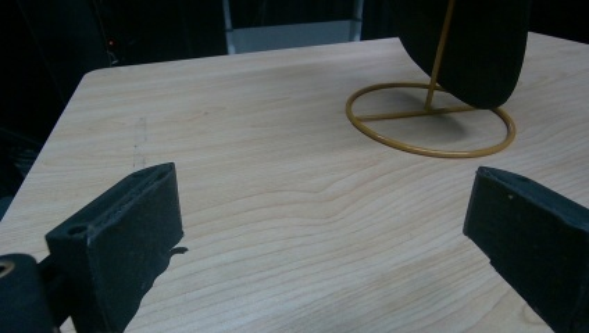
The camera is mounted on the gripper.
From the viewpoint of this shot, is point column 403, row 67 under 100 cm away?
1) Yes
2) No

1) Yes

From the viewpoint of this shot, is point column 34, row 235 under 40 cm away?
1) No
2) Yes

2) Yes

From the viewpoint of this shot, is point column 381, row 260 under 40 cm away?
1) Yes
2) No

1) Yes

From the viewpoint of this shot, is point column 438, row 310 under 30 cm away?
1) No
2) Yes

2) Yes

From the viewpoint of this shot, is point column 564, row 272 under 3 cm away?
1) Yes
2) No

2) No

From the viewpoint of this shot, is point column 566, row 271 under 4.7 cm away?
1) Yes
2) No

2) No

